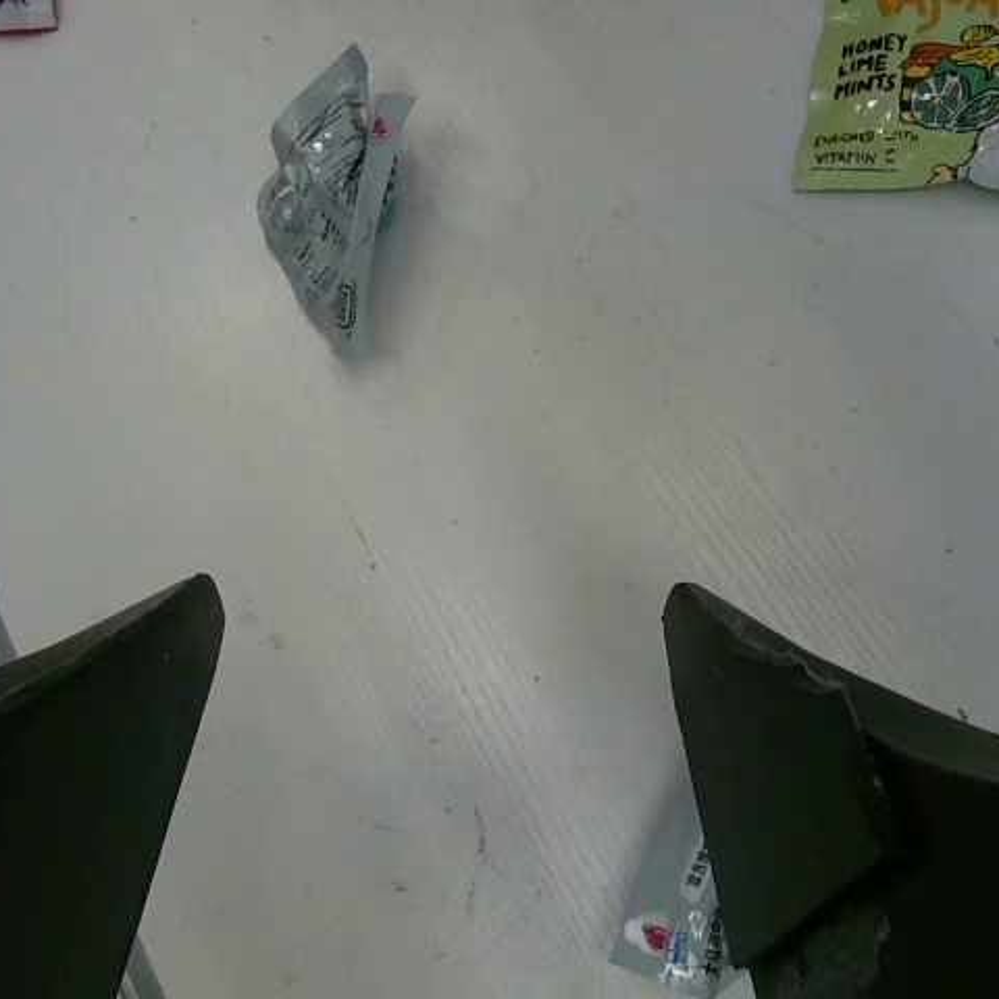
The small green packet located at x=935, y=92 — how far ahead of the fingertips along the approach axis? 0.190 metres
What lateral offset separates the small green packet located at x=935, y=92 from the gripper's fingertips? 0.154 metres right
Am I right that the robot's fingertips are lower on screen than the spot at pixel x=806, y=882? no
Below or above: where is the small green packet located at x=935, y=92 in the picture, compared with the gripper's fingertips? above
